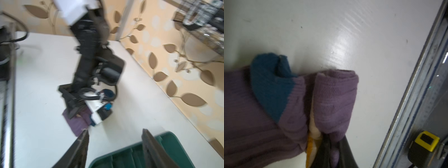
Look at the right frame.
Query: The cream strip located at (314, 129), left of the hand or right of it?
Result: left
